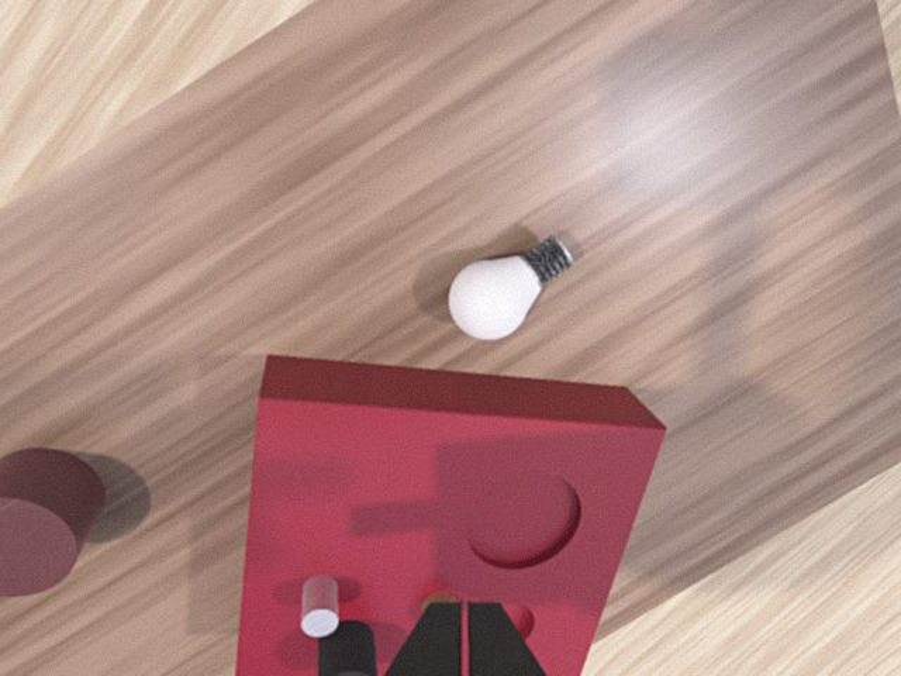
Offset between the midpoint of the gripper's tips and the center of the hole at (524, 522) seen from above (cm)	4
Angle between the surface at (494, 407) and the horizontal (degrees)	90
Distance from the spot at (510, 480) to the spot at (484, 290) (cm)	6
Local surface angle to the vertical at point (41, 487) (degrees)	0
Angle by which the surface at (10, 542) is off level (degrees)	0
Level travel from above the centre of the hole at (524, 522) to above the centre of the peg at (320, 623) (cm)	7
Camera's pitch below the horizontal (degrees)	65
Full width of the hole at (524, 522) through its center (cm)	4
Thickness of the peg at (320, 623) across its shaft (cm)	1
